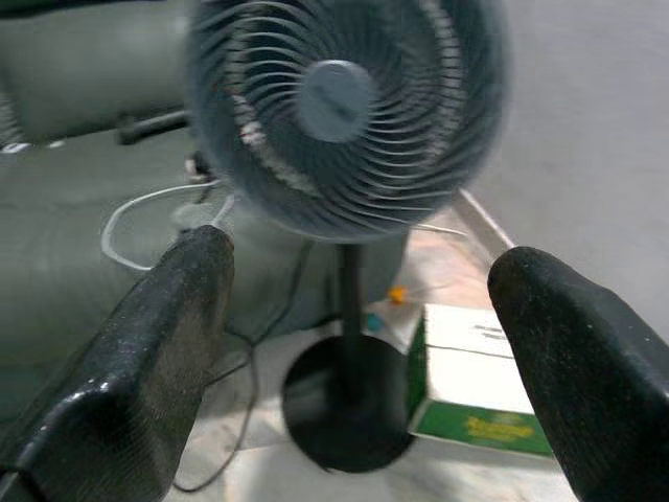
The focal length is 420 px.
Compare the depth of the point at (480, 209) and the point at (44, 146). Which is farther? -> The point at (480, 209)
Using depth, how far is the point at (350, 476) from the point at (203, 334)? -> Approx. 83.0 centimetres
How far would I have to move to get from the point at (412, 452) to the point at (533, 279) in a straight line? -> Approx. 84.5 centimetres
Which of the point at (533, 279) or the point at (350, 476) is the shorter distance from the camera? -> The point at (533, 279)
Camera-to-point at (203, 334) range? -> Approx. 8.2 centimetres
